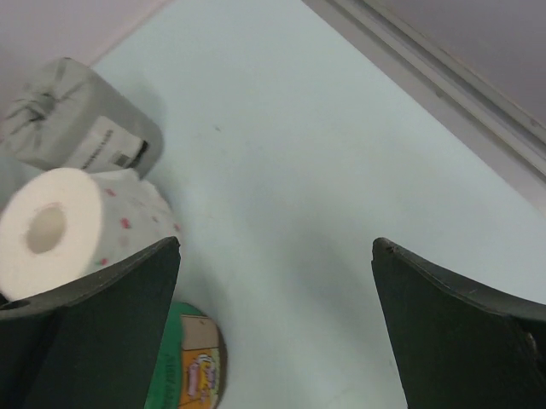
From which side should air be blown at the white roll located at (74, 221) to move it toward the photo's middle, left or right?
=> left
If I pad the canvas so the grey roll located at (69, 119) ends up centred, which side needs no padding, left or right?
=> right
Sweeping your gaze down the frame from its upper edge, which would you notice first, the white roll located at (74, 221) or the grey roll located at (69, 119)?
=> the grey roll
If the picture were mirrored top-to-bottom, would the white roll located at (74, 221) then sit nearer the top edge than the grey roll located at (69, 119)?
=> yes
